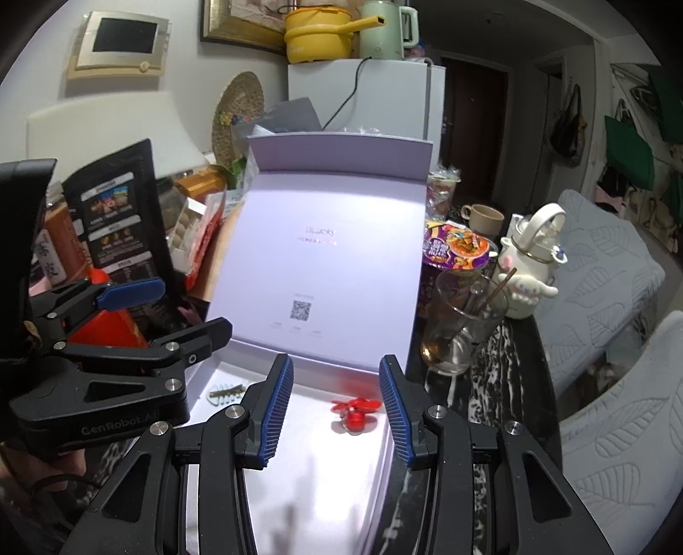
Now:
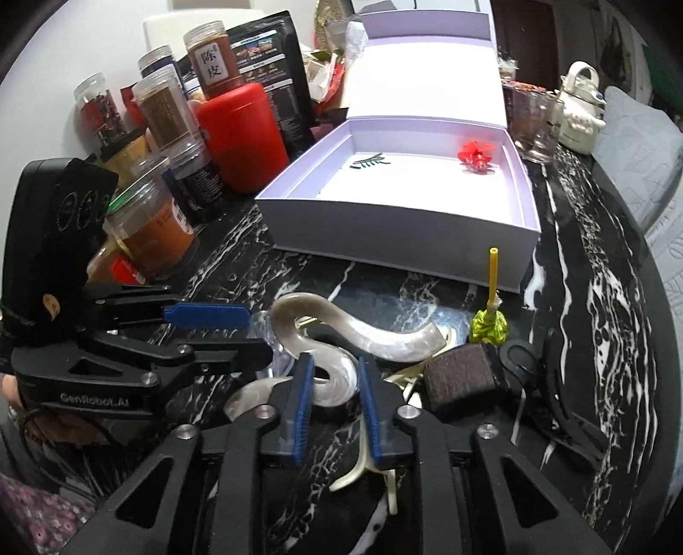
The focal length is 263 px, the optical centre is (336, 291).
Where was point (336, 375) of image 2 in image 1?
out of view
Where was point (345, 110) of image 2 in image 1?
[206, 304]
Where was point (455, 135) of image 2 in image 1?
[334, 376]
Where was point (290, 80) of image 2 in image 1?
[149, 253]
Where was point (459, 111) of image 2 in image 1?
[341, 346]
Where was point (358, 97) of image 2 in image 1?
[220, 295]
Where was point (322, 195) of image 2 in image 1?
hidden
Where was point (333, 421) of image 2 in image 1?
out of view
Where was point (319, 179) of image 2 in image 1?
hidden
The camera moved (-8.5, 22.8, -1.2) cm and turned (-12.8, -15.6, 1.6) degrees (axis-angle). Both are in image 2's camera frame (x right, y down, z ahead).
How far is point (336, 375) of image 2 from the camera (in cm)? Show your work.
Match in image 1: out of view, so can't triangulate
Estimated depth ≈ 11.8 cm
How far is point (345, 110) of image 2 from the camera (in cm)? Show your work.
Match in image 1: (206, 304)
Lens distortion: too large to triangulate
Estimated depth ≈ 33.3 cm
